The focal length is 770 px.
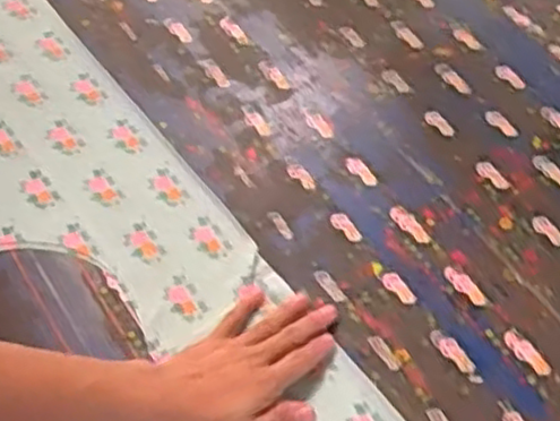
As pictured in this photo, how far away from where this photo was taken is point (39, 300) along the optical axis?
0.70 meters

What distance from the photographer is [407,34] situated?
85.2cm

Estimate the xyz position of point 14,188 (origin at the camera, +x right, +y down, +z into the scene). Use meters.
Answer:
(-0.259, -0.022, 0.744)

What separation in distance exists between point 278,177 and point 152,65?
0.660 ft

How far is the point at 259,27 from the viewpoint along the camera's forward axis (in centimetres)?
85.1

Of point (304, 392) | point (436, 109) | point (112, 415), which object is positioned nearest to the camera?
point (112, 415)

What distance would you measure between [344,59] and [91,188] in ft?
1.00

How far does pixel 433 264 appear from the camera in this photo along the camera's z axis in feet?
2.33

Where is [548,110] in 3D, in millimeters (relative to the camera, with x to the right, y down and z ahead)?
(277, -104, 793)

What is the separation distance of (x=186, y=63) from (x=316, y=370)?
369mm

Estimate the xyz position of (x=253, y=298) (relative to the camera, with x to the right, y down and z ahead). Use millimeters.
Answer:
(-23, 77, 686)

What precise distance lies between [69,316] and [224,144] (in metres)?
0.22

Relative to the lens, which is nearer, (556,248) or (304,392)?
(304,392)

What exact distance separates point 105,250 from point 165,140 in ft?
0.42

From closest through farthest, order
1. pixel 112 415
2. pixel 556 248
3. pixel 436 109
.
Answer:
1. pixel 112 415
2. pixel 556 248
3. pixel 436 109

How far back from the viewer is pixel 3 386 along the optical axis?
51.2cm

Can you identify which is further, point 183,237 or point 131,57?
point 131,57

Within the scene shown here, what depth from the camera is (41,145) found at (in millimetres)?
772

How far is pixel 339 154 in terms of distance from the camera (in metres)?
0.77

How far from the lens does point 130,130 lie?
774 millimetres

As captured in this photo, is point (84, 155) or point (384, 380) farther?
point (84, 155)

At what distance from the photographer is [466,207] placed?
2.419ft

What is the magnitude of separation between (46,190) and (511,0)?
0.56 metres
